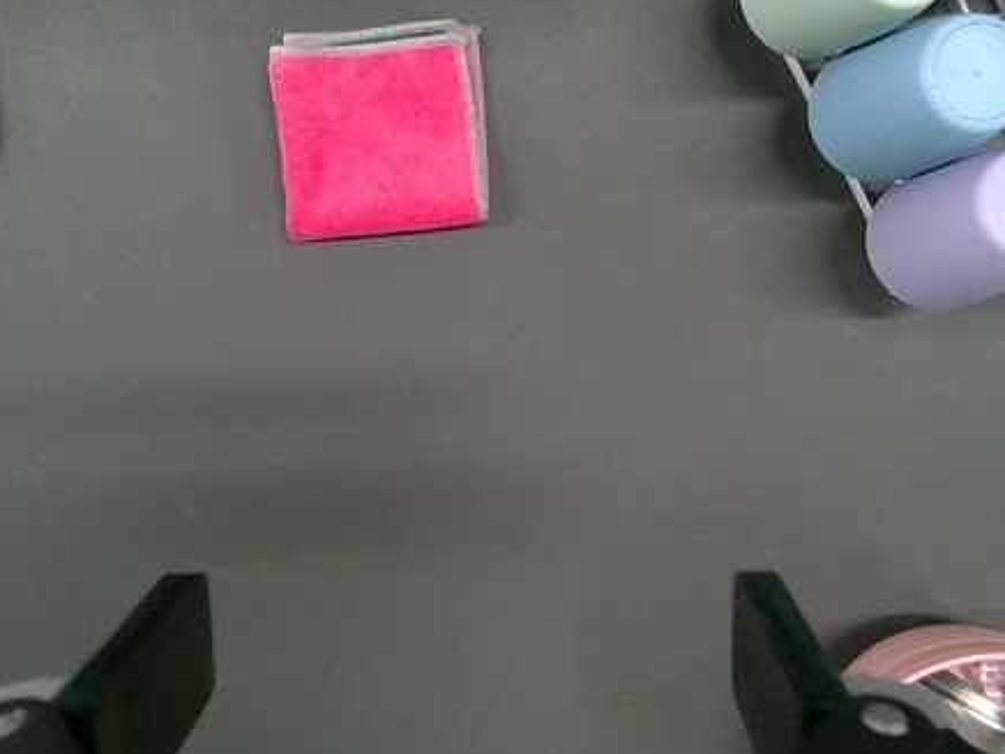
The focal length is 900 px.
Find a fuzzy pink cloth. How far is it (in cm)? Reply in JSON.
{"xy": [381, 134], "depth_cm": 53.4}
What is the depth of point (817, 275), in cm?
56.2
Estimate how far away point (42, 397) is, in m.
0.58
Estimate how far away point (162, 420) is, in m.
0.58
